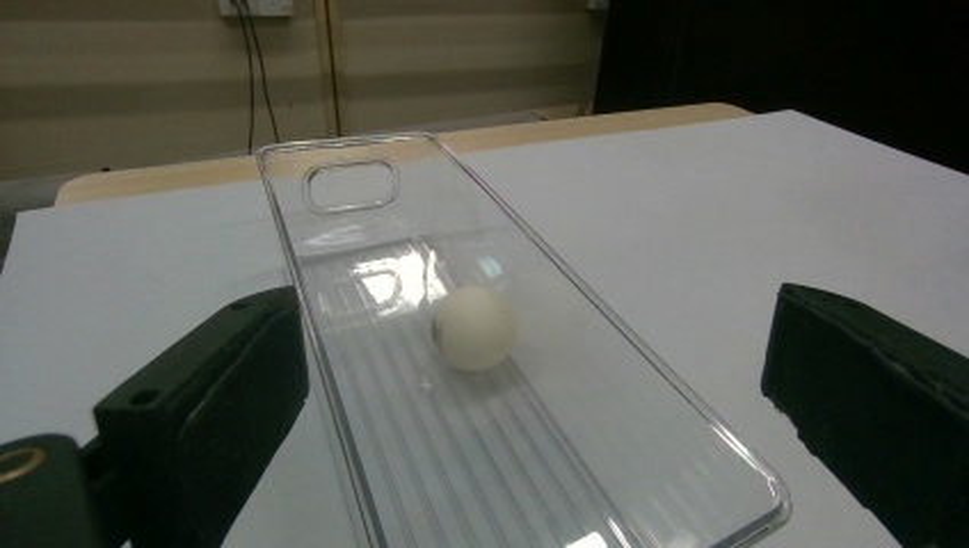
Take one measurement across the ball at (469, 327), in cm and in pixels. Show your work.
Real span ~ 3.9 cm
Edge pixels: (433, 327), (515, 327)
Span in pixels = 515 - 433 = 82 px
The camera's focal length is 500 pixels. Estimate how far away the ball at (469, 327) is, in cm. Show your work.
Depth = focal length * real span / span in pixels = 500 * 3.9 / 82 = 23.8 cm
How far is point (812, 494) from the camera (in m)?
0.208
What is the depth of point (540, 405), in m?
0.233
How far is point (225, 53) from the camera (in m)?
1.306
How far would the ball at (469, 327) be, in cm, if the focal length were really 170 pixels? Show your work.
Depth = focal length * real span / span in pixels = 170 * 3.9 / 82 = 8.1 cm
